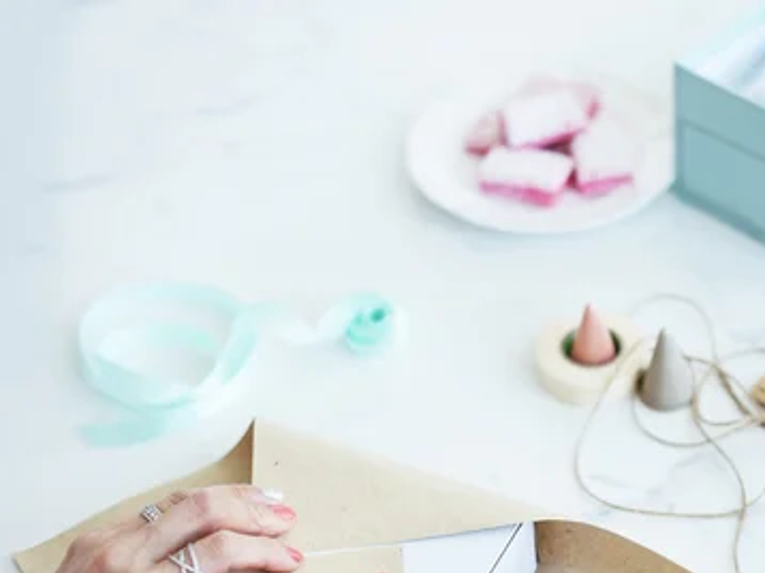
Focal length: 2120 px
What's the depth of the surface at x=18, y=236 in this frame?
Approximately 45.3 in
From the white plate at x=516, y=217, how far is the kraft paper wrapping at x=413, y=505?
Approximately 9.6 in
Need depth of the ribbon spool at x=204, y=341 from the camera.
Approximately 42.7 in
How far from the camera would you say the kraft paper wrapping at x=413, y=505 is?
Approximately 37.1 in
Say the depth of the white plate at x=516, y=217.
Approximately 44.6 in
